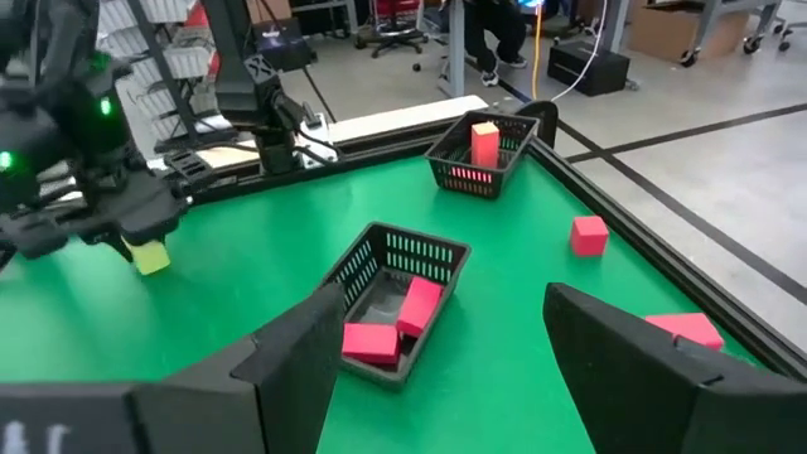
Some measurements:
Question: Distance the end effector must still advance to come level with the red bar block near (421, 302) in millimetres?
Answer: 234

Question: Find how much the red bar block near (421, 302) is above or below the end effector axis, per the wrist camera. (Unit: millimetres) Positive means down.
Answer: 141

